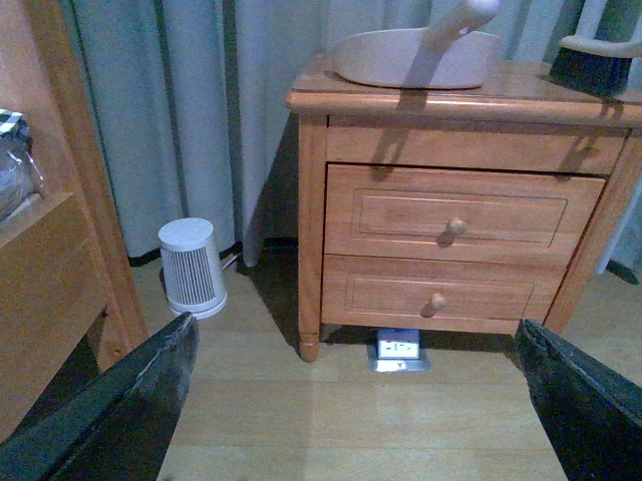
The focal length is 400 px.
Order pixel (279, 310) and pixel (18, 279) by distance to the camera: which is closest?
pixel (18, 279)
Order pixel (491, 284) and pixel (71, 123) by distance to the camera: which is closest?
pixel (71, 123)
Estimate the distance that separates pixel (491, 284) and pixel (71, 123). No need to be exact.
62 centimeters
